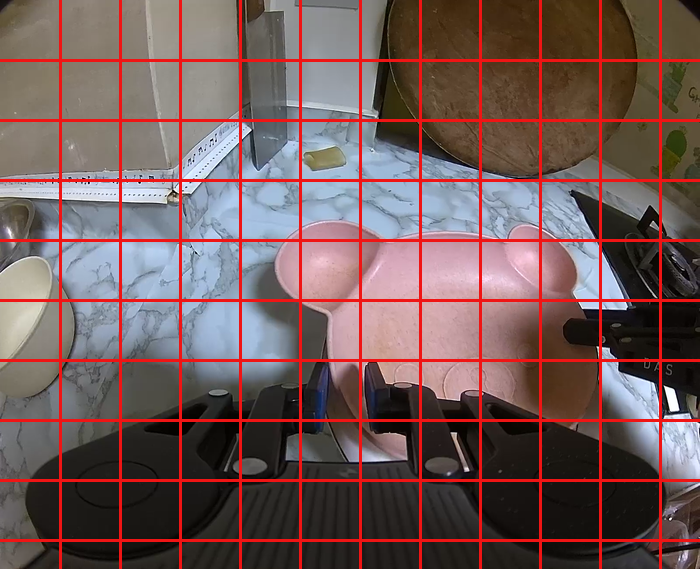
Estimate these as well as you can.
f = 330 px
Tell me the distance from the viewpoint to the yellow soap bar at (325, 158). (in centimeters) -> 38.4
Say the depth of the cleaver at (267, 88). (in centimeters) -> 32.6
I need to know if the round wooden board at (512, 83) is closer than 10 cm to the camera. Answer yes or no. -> no
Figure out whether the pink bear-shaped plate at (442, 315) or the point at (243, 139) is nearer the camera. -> pink bear-shaped plate at (442, 315)
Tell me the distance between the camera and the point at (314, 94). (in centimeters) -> 39.3
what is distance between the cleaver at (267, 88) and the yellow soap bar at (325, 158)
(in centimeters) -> 11.6
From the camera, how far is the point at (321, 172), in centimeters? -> 38.6
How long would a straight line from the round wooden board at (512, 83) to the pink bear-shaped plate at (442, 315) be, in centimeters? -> 34.8
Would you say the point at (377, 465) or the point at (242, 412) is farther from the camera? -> point at (242, 412)
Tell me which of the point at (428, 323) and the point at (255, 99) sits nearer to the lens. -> point at (428, 323)
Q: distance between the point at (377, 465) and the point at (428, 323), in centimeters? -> 15.7
